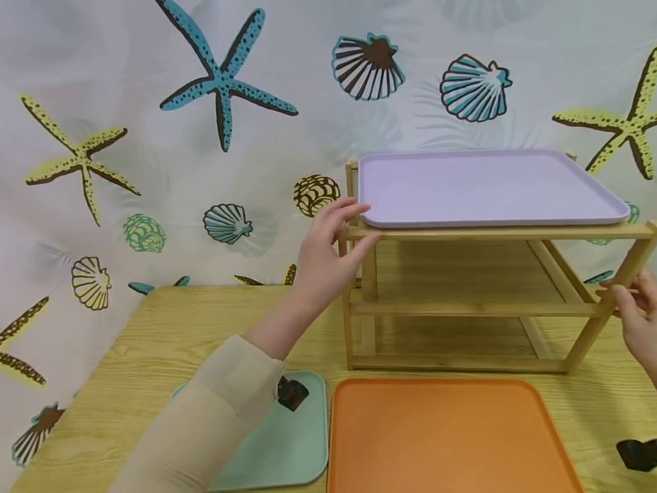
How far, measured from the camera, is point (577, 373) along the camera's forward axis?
21.68 inches

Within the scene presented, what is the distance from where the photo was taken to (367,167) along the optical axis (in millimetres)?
533

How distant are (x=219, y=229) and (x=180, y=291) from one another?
22.1cm

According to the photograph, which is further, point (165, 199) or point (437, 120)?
point (165, 199)

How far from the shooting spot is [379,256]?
1.978 feet

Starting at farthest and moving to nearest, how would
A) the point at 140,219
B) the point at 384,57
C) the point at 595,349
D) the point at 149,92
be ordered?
the point at 140,219, the point at 595,349, the point at 149,92, the point at 384,57

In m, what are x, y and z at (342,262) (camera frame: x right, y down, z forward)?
(0.015, 0.018, 0.376)

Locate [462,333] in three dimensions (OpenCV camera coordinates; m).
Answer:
(0.230, 0.165, 0.621)

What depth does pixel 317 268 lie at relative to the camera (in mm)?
374

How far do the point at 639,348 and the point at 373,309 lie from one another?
0.305 meters

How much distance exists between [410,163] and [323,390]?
0.402 m

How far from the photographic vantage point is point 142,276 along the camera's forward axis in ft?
2.509

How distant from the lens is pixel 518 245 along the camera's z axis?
0.598 meters

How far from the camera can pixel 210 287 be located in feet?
2.612

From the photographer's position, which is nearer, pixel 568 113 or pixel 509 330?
pixel 568 113

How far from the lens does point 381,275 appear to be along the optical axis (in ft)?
1.849

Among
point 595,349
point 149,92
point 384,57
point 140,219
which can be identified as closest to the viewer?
point 384,57

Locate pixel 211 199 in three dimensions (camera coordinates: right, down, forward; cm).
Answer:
(-20.3, -9.0, 63.6)

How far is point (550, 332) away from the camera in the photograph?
0.633 meters

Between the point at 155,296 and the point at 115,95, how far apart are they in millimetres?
449

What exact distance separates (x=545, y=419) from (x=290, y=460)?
356 mm

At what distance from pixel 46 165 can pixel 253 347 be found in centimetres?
42.8

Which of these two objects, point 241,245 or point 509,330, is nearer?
point 509,330
